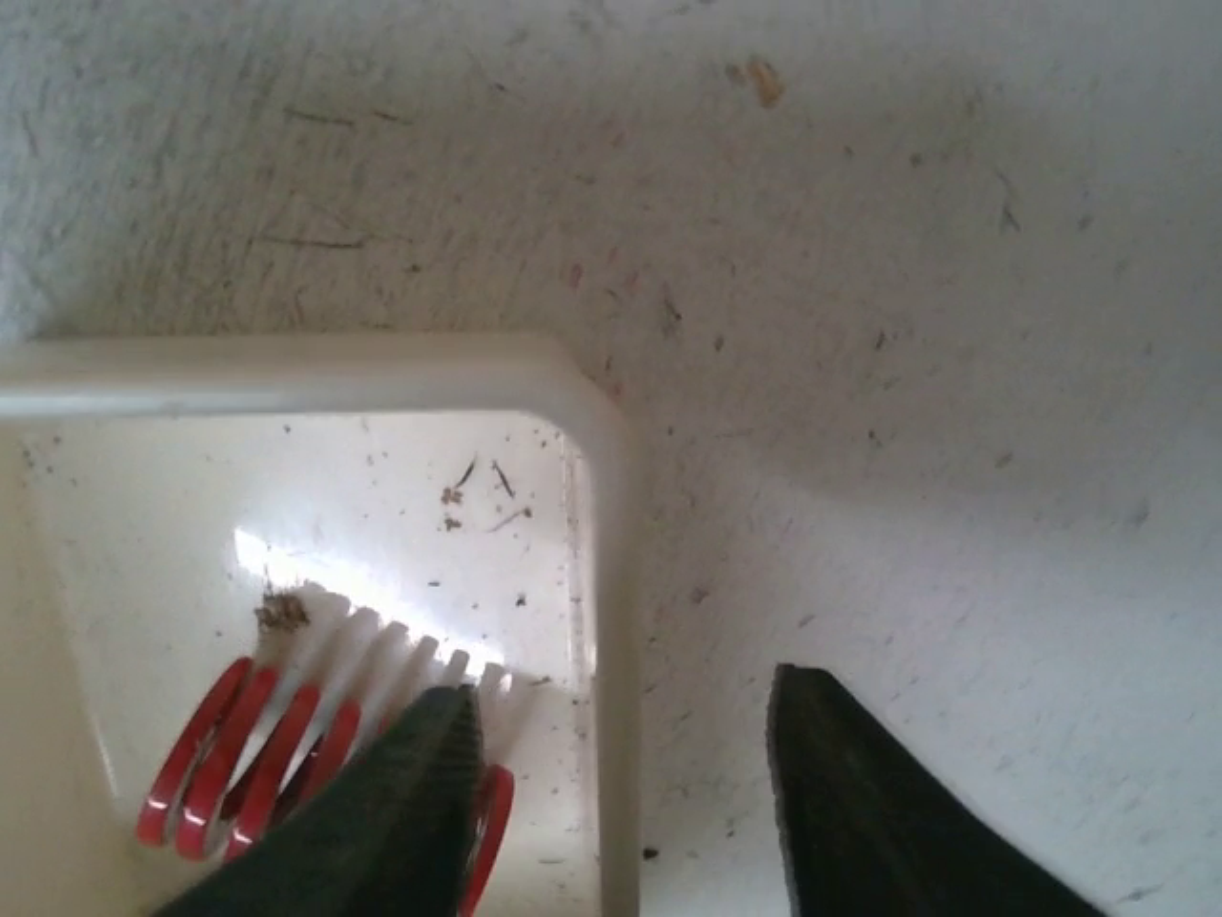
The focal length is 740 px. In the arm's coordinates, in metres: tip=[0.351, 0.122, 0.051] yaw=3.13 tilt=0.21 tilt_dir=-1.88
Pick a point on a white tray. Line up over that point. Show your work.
White tray: pixel (180, 472)
Where the gripper would land: (603, 595)
Error right in the image ~ -0.068 m
Error up in the image ~ 0.023 m
Image right, in the arm's axes = (cos(yaw), sin(yaw)) = (cos(3.13), sin(3.13)) = (-1.000, 0.012)
Image up, in the arm's axes = (-sin(yaw), cos(yaw)) = (-0.012, -1.000)
Move = error right * image right + error up * image up = -0.068 * (-1.000, 0.012) + 0.023 * (-0.012, -1.000) = (0.068, -0.024) m
Target = tip + move = (0.351, 0.122) + (0.068, -0.024) = (0.419, 0.098) m
Distance to move = sqrt(0.068**2 + (-0.024)**2) = 0.072 m
Lined up before the move (within 0.02 m)? 0.072 >= 0.02, so no
